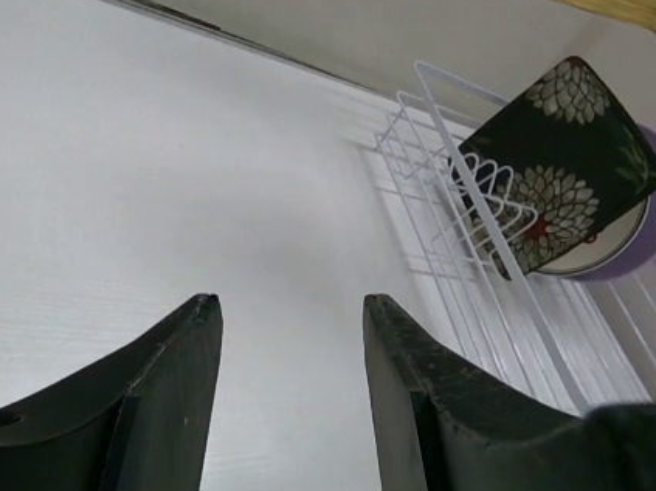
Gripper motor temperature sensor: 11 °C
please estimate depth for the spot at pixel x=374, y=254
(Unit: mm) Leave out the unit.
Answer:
596
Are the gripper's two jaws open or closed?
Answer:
The gripper's jaws are open, with a gap between them.
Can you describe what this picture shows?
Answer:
A robot gripper's two dark jaws are over a plain white surface, with a white wire rack to the right holding a dark floral plate and a round purple and white dish.
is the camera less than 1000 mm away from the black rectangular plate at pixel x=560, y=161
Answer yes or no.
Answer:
yes
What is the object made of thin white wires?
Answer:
It is a wire dish rack.
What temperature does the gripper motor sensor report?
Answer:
The gripper motor sensor reports 11 °C.
